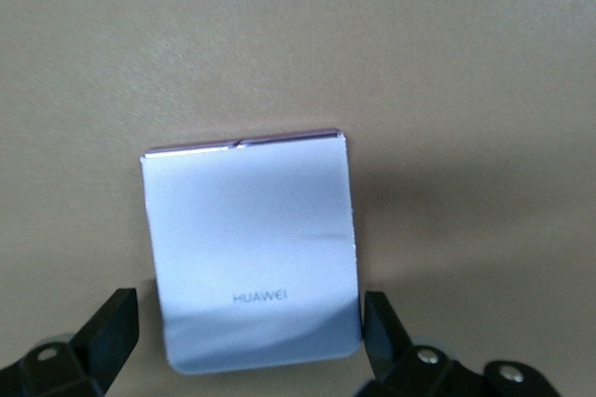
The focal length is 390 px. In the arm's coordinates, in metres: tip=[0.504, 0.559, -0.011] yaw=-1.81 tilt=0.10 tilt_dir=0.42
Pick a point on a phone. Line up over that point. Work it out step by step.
Phone: pixel (250, 250)
Spot straight below the gripper: (254, 300)
Offset right in the picture ~ 0.001 m
Offset up in the picture ~ 0.028 m
Picture right, in the arm's axes = (cos(yaw), sin(yaw)) = (cos(-1.81), sin(-1.81)) = (-0.237, -0.972)
Picture up, in the arm's axes = (-sin(yaw), cos(yaw)) = (0.972, -0.237)
Move = offset right * picture right + offset up * picture up = 0.001 * (-0.237, -0.972) + 0.028 * (0.972, -0.237) = (0.027, -0.008) m
New position = tip + move = (0.504, 0.559) + (0.027, -0.008) = (0.531, 0.551) m
Distance to move = sqrt(0.027**2 + (-0.008)**2) = 0.028 m
Lined up to begin with (within 0.02 m)? 0.028 >= 0.02, so no
